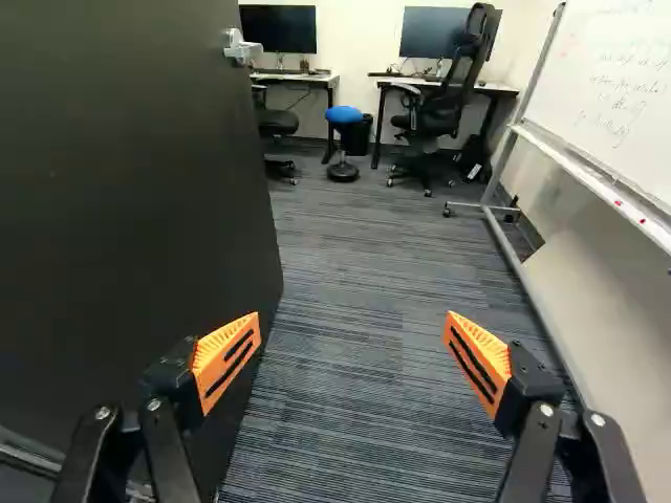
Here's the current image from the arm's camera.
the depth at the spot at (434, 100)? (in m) Roughly 1.85 meters
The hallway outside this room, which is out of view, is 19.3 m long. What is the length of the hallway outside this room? The hallway is 19.3 m long.
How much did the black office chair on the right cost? Can't tell from the photo.
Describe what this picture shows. A gripper with two orange-tipped fingers is held in an office with desks, screens, chairs, a stool and a whiteboard on a wheeled frame.
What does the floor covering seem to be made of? It seems to be made of carpet.
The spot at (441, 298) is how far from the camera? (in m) Roughly 1.34 meters
